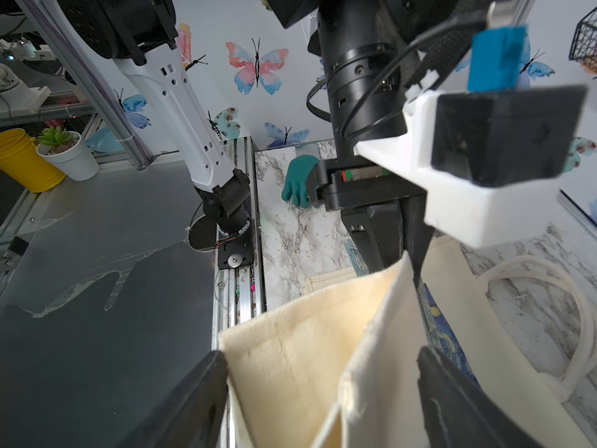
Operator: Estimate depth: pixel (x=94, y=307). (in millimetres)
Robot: The camera is 507 mm from pixel (x=94, y=307).
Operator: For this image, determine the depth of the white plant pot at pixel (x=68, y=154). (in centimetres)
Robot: The depth is 65.0 cm.
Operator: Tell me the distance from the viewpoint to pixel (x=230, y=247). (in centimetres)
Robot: It's roughly 54.2 cm from the lens.
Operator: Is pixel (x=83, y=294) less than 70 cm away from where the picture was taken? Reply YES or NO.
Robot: YES
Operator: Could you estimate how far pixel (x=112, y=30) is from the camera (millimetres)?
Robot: 265 mm, roughly.
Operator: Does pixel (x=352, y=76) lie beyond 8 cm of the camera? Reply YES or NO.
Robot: YES
